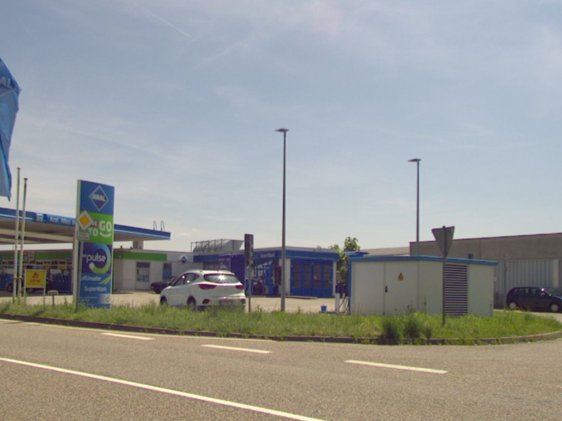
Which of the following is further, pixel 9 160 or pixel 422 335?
pixel 9 160

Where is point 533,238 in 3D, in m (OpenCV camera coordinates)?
(15.85, 1.81, 37.75)

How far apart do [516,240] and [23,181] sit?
102ft

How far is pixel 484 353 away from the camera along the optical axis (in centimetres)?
1132

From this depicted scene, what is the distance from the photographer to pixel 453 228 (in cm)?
1392

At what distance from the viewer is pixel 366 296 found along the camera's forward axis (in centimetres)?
1826

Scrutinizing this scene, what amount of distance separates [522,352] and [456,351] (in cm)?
143

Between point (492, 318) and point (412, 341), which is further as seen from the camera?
point (492, 318)

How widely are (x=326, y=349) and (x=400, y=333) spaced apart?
2173 millimetres

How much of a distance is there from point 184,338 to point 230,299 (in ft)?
19.3

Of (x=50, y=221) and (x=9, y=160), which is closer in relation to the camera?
(x=9, y=160)

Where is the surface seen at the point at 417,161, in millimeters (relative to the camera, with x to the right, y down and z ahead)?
(5454, -1891, 23905)

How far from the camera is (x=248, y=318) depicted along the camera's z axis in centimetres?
1539

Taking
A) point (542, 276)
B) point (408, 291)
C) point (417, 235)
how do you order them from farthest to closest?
point (542, 276) > point (417, 235) > point (408, 291)

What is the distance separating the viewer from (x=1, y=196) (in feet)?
66.0

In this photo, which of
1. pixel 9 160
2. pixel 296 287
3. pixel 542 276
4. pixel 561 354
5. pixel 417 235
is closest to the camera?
pixel 561 354

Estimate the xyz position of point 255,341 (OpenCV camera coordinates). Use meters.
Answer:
(-0.55, 2.72, 12.08)

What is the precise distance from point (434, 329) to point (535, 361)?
313 centimetres

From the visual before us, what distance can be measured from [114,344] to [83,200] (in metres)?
6.34

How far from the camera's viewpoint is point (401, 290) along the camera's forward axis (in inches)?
680

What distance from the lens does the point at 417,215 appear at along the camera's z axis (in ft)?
77.3

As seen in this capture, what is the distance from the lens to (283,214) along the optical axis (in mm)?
19150

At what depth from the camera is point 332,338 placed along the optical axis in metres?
12.2
